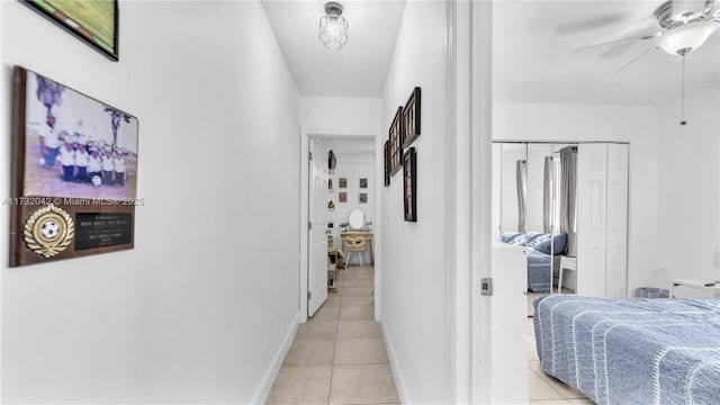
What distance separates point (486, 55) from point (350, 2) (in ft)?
4.11

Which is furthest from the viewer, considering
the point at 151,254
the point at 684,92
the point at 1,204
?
the point at 684,92

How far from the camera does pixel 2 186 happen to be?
513 millimetres

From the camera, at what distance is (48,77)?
0.59 metres

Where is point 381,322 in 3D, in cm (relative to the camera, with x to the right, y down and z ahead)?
(22, 123, 325)

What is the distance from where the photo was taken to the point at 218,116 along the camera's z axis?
4.56 feet

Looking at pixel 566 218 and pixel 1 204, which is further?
pixel 566 218

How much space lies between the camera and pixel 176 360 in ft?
3.42

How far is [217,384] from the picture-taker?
1336 millimetres

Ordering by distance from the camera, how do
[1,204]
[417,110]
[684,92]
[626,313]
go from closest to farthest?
[1,204] < [417,110] < [626,313] < [684,92]

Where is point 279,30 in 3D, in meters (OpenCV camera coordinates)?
(-0.59, -1.26, 2.33)

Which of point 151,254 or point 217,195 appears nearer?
point 151,254

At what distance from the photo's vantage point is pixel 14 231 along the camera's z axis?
1.73 ft

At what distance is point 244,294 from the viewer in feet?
5.57

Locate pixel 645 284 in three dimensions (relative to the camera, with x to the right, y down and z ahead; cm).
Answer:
(344, 98, 383)

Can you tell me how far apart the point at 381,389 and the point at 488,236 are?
1644 mm

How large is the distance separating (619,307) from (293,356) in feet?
8.09

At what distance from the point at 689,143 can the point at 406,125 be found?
12.3 ft

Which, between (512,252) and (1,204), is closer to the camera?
(1,204)

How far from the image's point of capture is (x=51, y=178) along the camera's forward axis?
22.7 inches

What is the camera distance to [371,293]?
4.69 m

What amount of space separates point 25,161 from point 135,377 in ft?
2.00

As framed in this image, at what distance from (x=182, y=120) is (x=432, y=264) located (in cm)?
112
